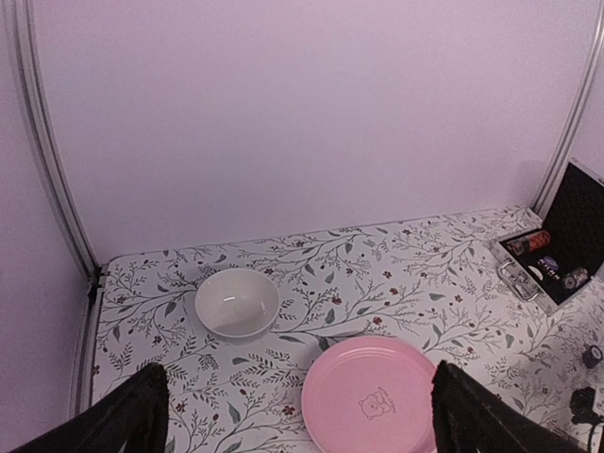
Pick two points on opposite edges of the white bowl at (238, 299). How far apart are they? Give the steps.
Real span ≈ 11.5 cm
Edges: (195, 304), (279, 304)
Span in the image = 279 − 195 = 84 px
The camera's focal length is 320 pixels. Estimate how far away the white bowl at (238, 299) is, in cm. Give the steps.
Depth = focal length × real span / span in the image = 320 × 11.5 / 84 = 43.8 cm
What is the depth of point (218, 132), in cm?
46.1
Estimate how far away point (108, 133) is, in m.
0.405
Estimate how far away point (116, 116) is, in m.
0.395
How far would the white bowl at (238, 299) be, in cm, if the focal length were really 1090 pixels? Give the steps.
Depth = focal length × real span / span in the image = 1090 × 11.5 / 84 = 149.2 cm
